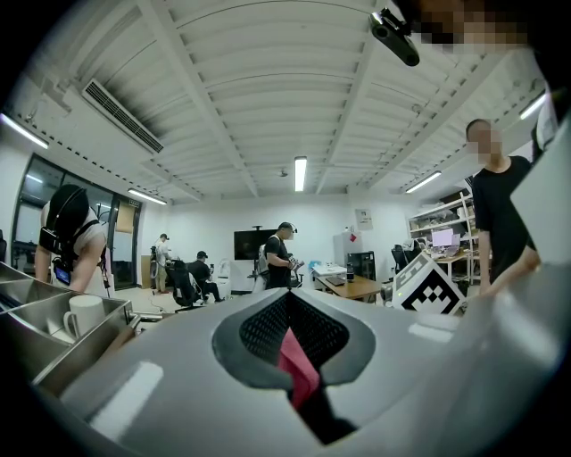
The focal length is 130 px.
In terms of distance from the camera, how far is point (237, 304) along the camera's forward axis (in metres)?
0.076

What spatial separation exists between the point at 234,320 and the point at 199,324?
0.019 m

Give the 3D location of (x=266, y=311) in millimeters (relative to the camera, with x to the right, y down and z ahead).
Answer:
(-13, 59, 76)

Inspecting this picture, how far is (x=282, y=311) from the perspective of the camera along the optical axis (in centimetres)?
9.1

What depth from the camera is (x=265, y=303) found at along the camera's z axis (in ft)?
0.262

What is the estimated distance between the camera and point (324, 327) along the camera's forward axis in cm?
6.7

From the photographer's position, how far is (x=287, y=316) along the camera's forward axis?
0.313 feet

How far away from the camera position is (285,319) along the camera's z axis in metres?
0.093

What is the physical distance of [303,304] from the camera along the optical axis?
0.086m

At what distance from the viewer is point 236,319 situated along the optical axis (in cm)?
6.2

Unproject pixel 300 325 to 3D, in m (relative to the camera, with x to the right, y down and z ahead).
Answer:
(0.010, 0.081, 0.088)

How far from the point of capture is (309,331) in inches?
3.09

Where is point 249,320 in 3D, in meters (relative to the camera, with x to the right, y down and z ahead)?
(-0.021, 0.056, 0.063)
